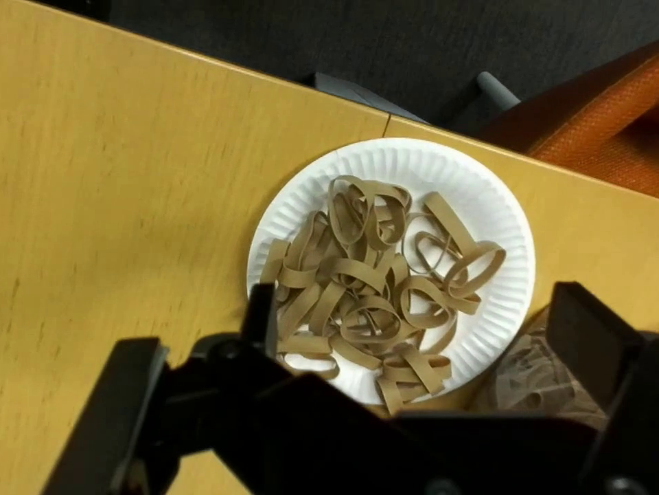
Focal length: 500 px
Let me know the depth of the white paper plate near (513, 275).
[A] 15.8 inches [B] 4.4 inches [C] 8.3 inches
=> A
What depth does the camera see the spot at pixel (392, 357) at?
[A] 6.2 inches [B] 16.3 inches [C] 10.0 inches
=> B
Estimate depth: the spot at pixel (29, 388).
[A] 8.9 inches [B] 17.3 inches
=> B
Is it the case that the spot at pixel (630, 410) is closer to the camera than the spot at pixel (657, 20)?
[A] Yes [B] No
=> A
